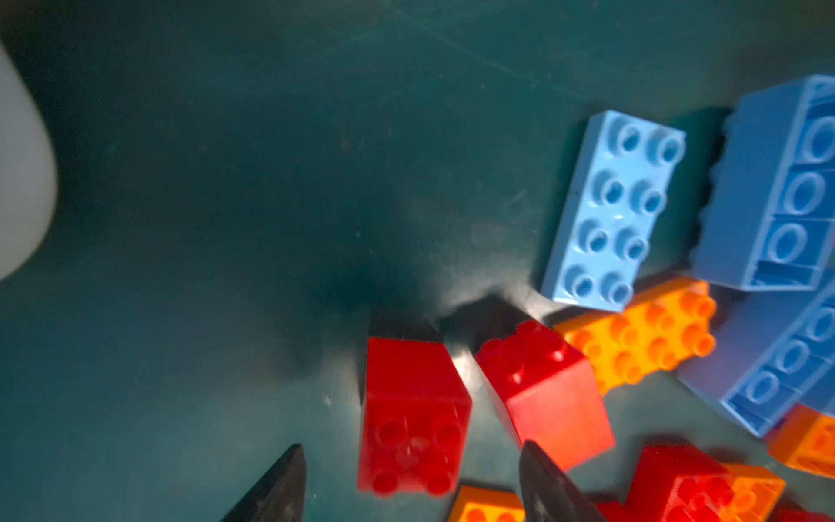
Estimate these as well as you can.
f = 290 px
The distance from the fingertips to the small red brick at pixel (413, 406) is 0.02 m.
